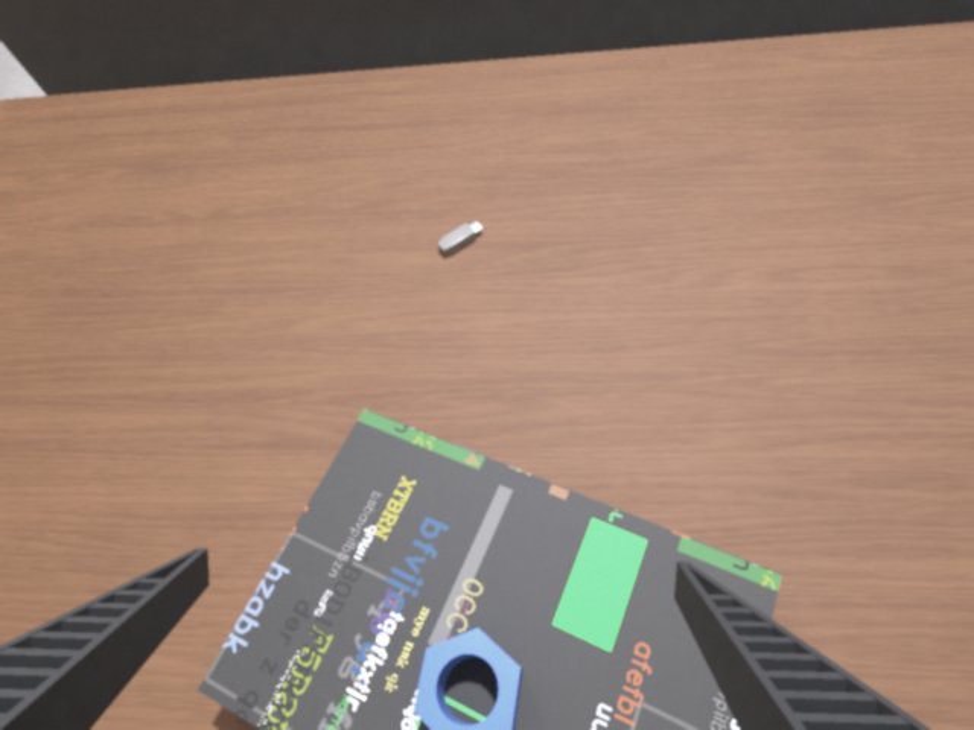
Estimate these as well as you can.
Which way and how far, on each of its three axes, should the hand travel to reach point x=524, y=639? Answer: 0.025 meters to the right, 0.089 meters down and 0.109 meters forward
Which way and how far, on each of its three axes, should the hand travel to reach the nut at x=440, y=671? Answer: 0.009 meters to the left, 0.089 meters down and 0.088 meters forward
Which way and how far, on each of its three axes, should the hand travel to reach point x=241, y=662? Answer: 0.100 meters to the left, 0.104 meters down and 0.114 meters forward
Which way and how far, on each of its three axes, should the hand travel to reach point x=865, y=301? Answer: 0.233 meters to the right, 0.050 meters up and 0.232 meters forward
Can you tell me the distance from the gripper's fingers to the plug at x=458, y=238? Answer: 0.299 meters
